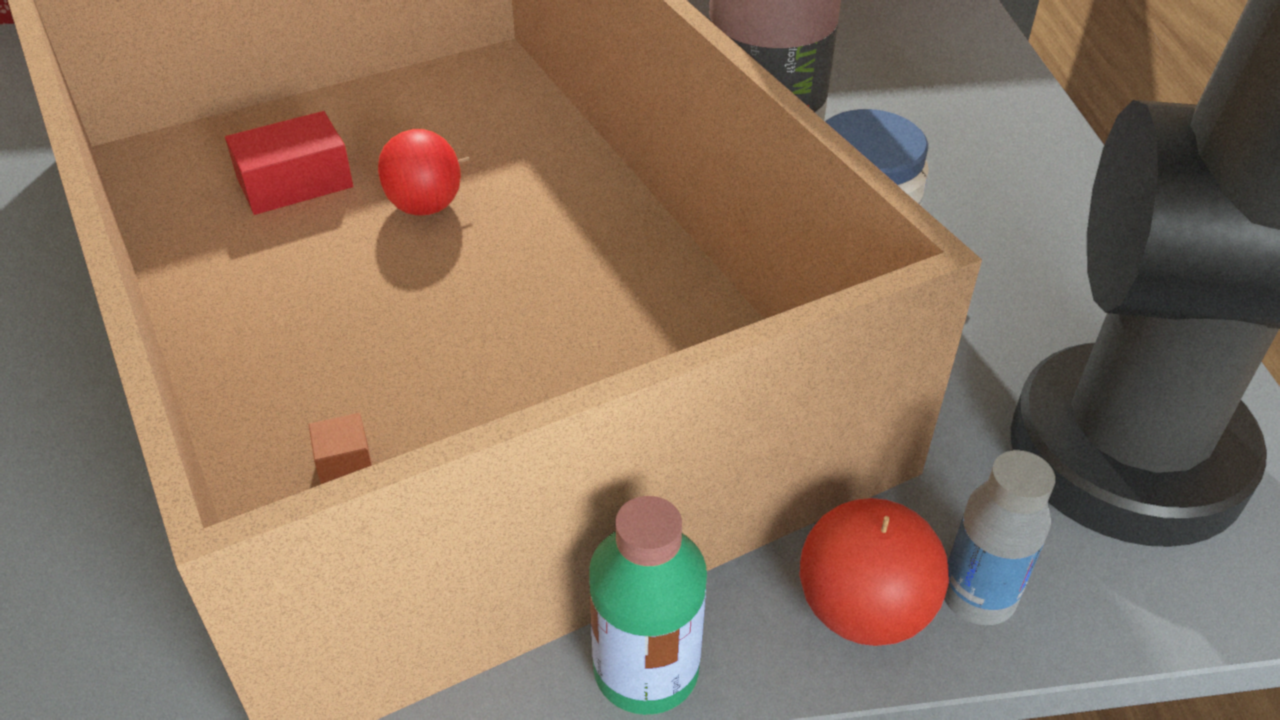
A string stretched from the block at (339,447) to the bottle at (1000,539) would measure three hundred sixty-nine millimetres.
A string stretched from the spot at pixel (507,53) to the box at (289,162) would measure two hundred sixty-six millimetres.
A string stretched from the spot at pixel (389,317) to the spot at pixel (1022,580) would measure four hundred forty-three millimetres.
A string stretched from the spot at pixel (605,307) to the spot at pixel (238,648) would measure three hundred seventy-six millimetres.
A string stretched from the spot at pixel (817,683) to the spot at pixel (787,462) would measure one hundred sixteen millimetres.
